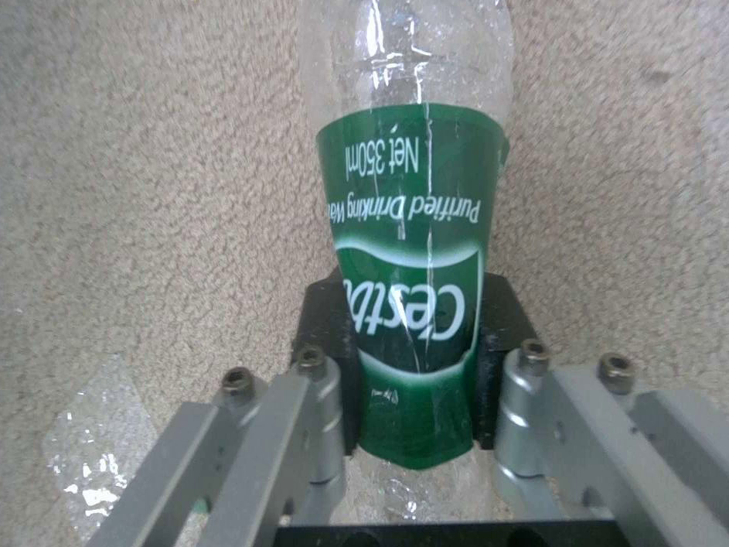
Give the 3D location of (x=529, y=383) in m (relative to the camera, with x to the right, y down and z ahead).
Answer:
(0.040, 0.020, 0.091)

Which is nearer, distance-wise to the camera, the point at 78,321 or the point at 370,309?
the point at 370,309

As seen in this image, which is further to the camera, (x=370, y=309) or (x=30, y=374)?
(x=30, y=374)

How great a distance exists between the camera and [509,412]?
0.310ft

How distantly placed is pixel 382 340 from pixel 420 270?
18 millimetres

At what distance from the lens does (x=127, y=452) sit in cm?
20.0

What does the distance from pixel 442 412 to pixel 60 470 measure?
222 millimetres

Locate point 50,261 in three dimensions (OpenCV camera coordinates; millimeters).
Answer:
(-170, -5, 203)

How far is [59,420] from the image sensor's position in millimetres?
208

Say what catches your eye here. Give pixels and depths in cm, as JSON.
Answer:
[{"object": "green label", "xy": [410, 295], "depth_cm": 9.8}]

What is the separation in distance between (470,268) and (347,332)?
3.7 centimetres

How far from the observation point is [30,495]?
0.210 m

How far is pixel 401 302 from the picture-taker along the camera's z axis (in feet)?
0.323

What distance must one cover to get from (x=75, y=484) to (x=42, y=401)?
3.9 cm

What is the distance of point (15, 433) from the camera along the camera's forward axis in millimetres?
212

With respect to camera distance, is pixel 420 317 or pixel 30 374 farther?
pixel 30 374

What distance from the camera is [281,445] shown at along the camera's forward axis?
0.070 m

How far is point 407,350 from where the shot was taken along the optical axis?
0.322ft
